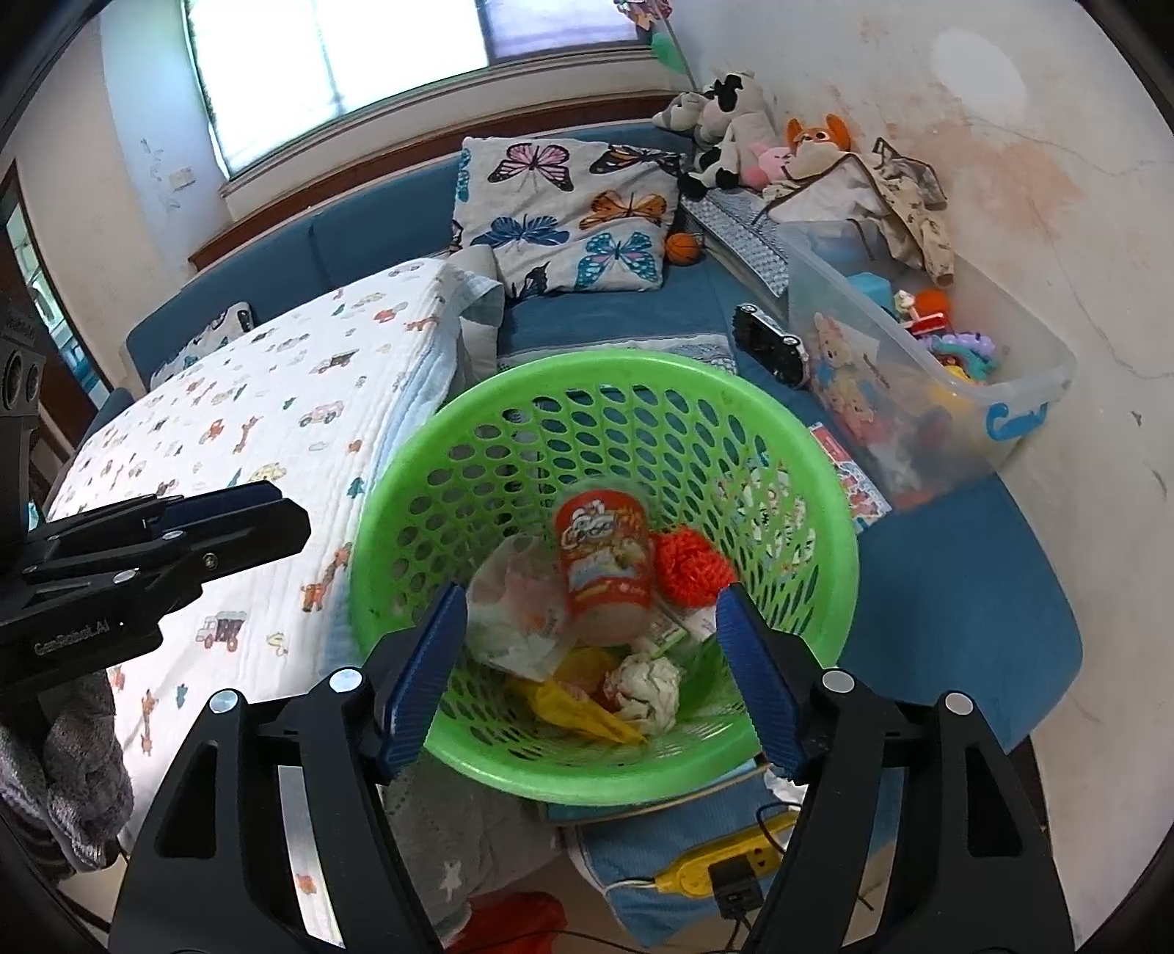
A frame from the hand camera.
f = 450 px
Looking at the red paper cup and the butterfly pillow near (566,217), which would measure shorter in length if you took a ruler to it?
red paper cup

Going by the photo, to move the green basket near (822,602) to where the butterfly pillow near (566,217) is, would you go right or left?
left

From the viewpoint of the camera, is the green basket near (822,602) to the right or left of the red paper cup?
right

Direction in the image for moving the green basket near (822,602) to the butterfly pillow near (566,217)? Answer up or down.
up

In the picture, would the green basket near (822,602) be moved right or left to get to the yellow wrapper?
left

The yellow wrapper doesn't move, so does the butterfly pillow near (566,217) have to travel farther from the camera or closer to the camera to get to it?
closer

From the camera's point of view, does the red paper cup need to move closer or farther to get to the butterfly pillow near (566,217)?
farther

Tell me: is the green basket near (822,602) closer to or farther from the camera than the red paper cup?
closer

